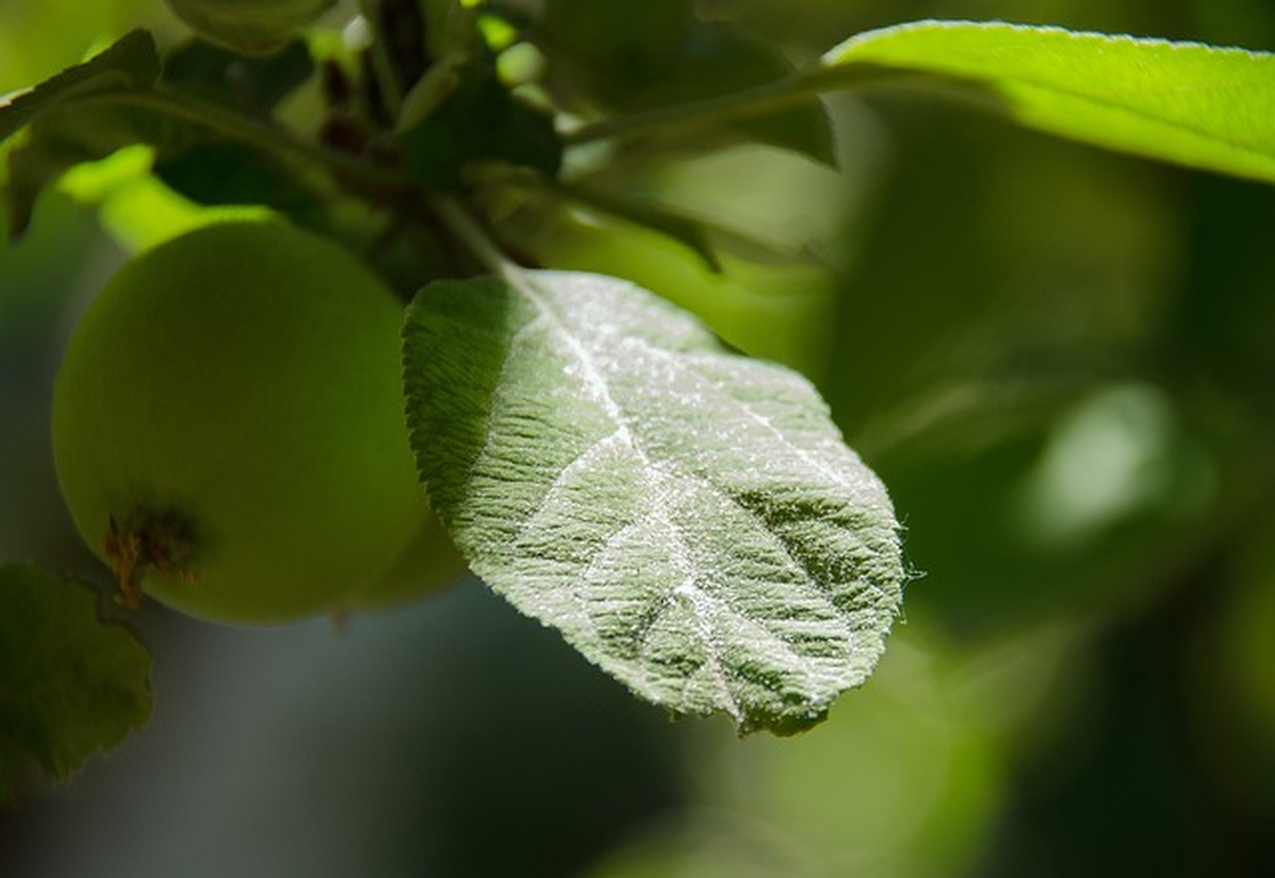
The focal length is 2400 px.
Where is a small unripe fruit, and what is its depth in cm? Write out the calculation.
Location: (238, 425)
Endpoints: (218, 225), (257, 620)
Apparent size = √((257 − 218)² + (620 − 225)²) = 397 px
Real size ≈ 4.0 cm
Depth = focal length × real size / apparent size = 2400 × 4.0 / 397 = 24.2 cm
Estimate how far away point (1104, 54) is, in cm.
25.2
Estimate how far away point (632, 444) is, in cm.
23.1
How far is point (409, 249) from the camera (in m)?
0.29
